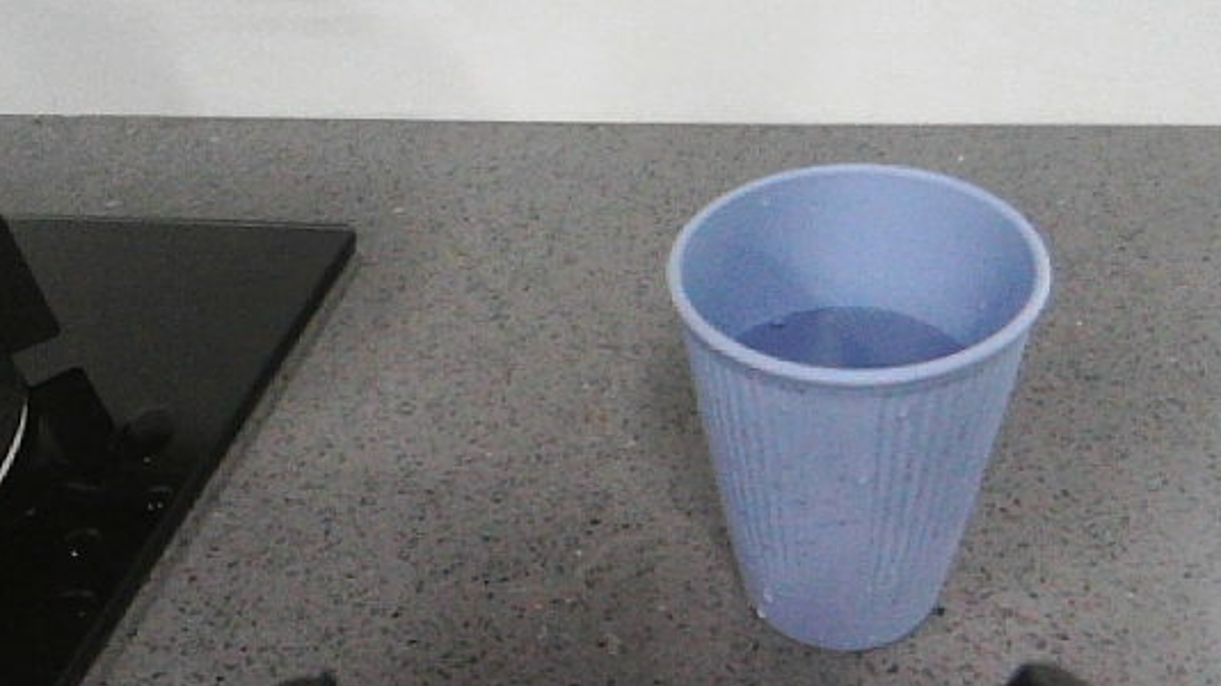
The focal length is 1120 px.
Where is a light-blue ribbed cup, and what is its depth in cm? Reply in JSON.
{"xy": [847, 469], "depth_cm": 23.6}
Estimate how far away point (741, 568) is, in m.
0.30
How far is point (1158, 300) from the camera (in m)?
0.40
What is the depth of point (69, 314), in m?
0.43
